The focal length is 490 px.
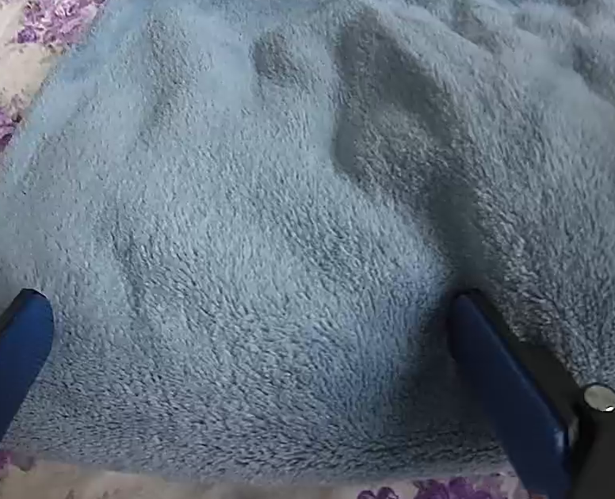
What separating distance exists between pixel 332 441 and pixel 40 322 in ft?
0.25

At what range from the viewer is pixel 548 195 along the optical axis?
4.37 inches

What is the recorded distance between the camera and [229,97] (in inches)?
6.28

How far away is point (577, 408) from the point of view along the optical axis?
0.07 meters

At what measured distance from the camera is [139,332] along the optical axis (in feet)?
0.40

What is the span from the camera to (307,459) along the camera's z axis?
11.1 centimetres

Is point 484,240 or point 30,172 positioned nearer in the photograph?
point 484,240

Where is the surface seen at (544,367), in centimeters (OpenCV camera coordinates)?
(4.6, 2.4, 8.5)

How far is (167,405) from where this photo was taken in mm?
116

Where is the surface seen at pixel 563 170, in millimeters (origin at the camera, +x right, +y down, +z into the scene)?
(66, -17, 112)

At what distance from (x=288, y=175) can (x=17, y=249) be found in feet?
0.28

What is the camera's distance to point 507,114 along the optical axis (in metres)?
0.12

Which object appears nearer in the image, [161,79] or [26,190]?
[26,190]

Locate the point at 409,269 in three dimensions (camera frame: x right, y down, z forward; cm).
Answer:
(2.5, 0.5, 11.7)

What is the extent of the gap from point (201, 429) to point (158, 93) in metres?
0.11

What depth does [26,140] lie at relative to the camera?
0.15 metres

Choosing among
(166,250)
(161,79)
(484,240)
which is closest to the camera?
(484,240)

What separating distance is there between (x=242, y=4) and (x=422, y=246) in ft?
0.42

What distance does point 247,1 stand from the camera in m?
0.18

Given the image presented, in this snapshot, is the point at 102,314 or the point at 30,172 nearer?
the point at 102,314

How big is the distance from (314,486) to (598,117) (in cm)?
12.8

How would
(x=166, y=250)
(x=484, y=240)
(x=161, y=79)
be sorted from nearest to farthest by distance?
1. (x=484, y=240)
2. (x=166, y=250)
3. (x=161, y=79)

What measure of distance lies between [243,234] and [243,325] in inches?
1.07
